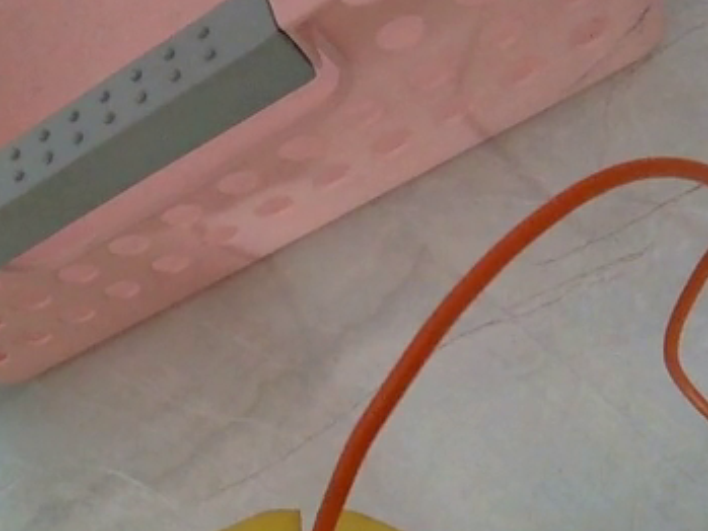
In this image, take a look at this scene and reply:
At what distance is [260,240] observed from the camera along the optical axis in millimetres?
188

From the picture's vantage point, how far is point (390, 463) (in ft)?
0.57

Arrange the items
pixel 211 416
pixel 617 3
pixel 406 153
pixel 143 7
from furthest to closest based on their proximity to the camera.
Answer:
pixel 143 7 → pixel 211 416 → pixel 406 153 → pixel 617 3

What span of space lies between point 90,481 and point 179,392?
0.04 meters

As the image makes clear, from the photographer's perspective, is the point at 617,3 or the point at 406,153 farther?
the point at 406,153

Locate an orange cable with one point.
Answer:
(510, 254)

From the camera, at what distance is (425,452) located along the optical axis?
0.17 m

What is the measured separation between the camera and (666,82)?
0.17 meters

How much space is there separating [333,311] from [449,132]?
5.0cm

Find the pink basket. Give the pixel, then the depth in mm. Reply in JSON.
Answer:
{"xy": [469, 29], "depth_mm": 139}

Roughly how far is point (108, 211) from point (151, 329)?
6.6 centimetres

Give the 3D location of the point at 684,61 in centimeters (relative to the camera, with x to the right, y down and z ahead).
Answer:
(6.9, -4.3, 17.1)

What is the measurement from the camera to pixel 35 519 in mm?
210

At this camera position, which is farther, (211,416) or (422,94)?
(211,416)

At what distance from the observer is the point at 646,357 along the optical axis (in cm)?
15.7

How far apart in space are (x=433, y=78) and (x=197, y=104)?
5.0cm

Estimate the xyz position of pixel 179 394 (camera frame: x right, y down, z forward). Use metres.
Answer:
(-0.045, 0.033, 0.201)

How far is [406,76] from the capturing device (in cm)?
14.5

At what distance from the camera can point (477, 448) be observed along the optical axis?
166mm
